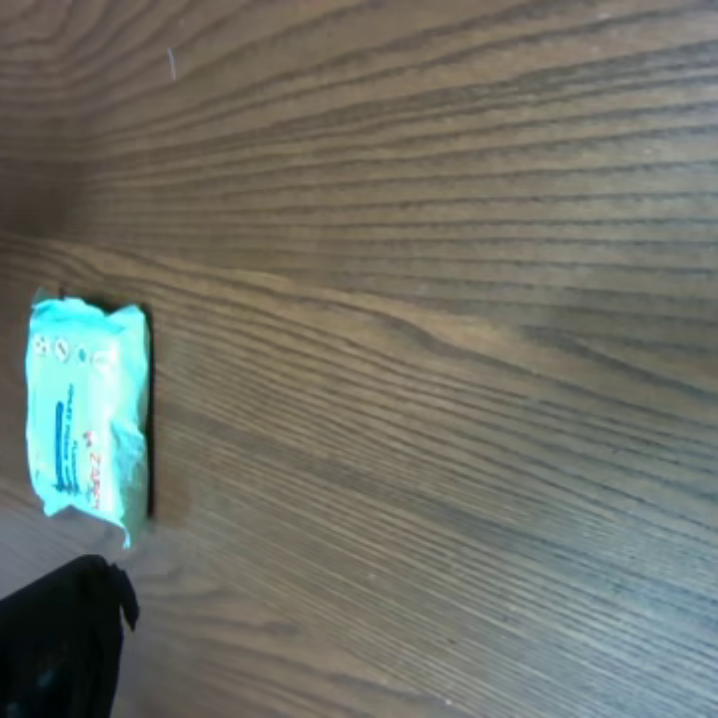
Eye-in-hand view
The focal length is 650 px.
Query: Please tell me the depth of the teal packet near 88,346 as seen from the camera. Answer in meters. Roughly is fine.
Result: 0.31 m
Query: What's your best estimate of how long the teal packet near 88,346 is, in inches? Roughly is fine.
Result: 4 in
